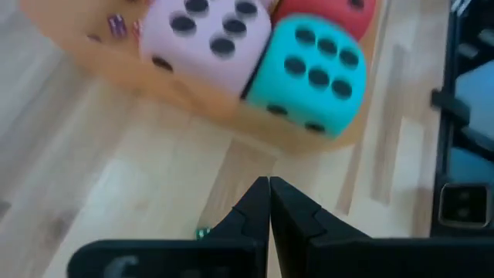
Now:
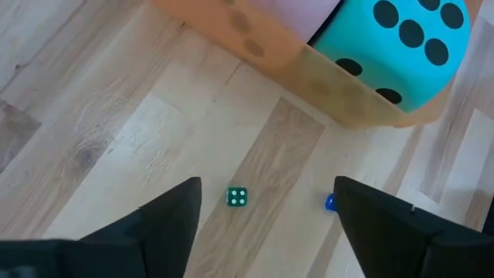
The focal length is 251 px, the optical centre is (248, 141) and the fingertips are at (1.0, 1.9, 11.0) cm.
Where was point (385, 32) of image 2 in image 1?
[297, 83]
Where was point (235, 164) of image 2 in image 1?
[200, 206]
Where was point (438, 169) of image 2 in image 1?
[382, 175]
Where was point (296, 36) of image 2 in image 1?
[229, 95]
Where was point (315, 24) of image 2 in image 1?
[242, 83]
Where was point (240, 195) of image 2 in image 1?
[206, 233]
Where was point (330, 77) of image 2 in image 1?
[265, 122]
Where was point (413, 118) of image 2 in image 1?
[339, 143]
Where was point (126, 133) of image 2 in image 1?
[95, 198]
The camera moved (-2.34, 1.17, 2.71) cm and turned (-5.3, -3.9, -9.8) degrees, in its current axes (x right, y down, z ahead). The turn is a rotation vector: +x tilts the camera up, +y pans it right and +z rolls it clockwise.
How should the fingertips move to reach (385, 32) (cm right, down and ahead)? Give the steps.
Same point in image 1: (297, 83)
Lens distortion: small
With the camera's turn undone = (297, 83) rotated by (5.3, 3.9, 9.8) degrees = (328, 68)
Shift in x = 328 - 385 = -57 px
Pixels from centre = 328 - 248 = 80 px
Depth = (focal length * move right - pixels from centre * move ahead) / shift = (251 * (-2.34) - 80 * 2.71) / (-57) = (-587.34 - 216.8) / (-57) = -804.14 / (-57) = 14.1 cm
Right of the camera = (x - centre x) * depth / focal length = (385 - 248) * 14.1 / 251 = 7.7 cm
Down from the camera = (y - centre y) * depth / focal length = (32 - 141) * 14.1 / 251 = -6.1 cm
From the fingertips = (right, down, depth) - fingertips = (7.7, -6.1, 14.1) - (1.0, 1.9, 11.0) = (6.7, -8.0, 3.1) cm
Is that point where the fingertips would close? no
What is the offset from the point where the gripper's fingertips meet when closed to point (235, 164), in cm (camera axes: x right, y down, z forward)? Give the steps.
Same point in image 1: (200, 206)
Lens distortion: small
With the camera's turn undone = (200, 206) rotated by (5.3, 3.9, 9.8) degrees = (210, 174)
Shift in x = 210 - 235 = -25 px
Pixels from centre = 210 - 248 = -38 px
Depth = (focal length * move right - pixels from centre * move ahead) / shift = (251 * (-2.34) - (-38) * 2.71) / (-25) = (-587.34 - (-102.98)) / (-25) = -484.36 / (-25) = 19.4 cm
Right of the camera = (x - centre x) * depth / focal length = (235 - 248) * 19.4 / 251 = -1.0 cm
Down from the camera = (y - centre y) * depth / focal length = (164 - 141) * 19.4 / 251 = 1.8 cm
From the fingertips = (right, down, depth) - fingertips = (-1.0, 1.8, 19.4) - (1.0, 1.9, 11.0) = (-2.0, -0.1, 8.4) cm
Is that point where the fingertips would close? no
